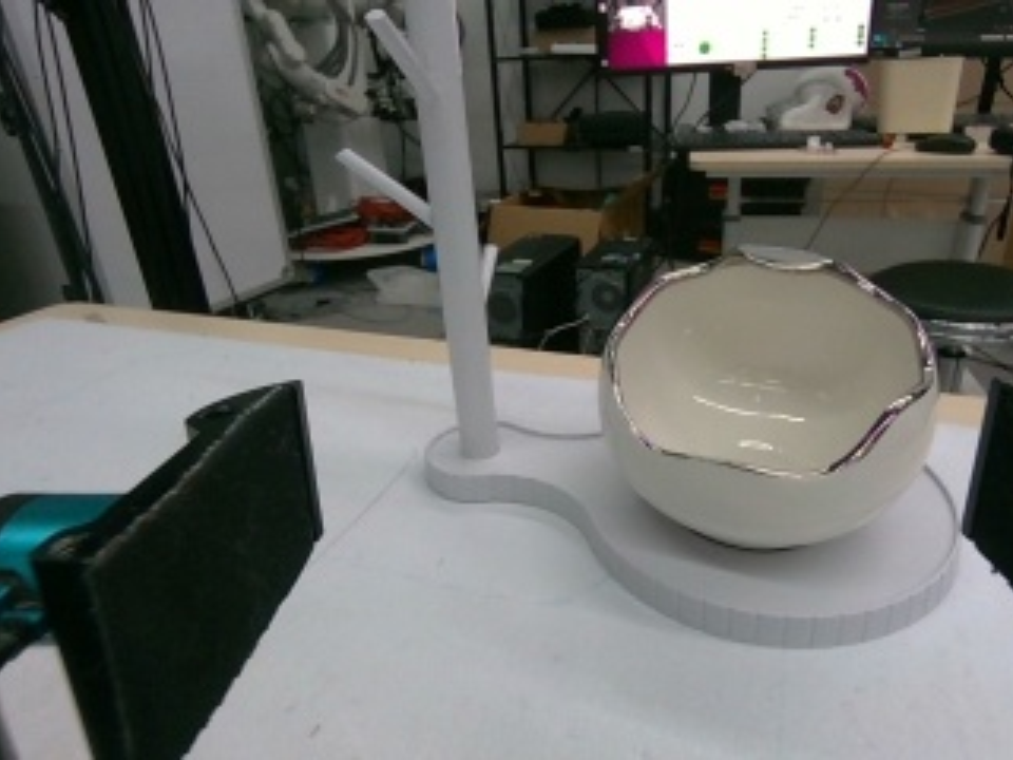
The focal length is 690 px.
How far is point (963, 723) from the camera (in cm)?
22.3
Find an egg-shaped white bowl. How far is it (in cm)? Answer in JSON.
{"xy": [770, 387], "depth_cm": 32.7}
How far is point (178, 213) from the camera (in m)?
1.39
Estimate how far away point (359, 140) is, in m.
2.96
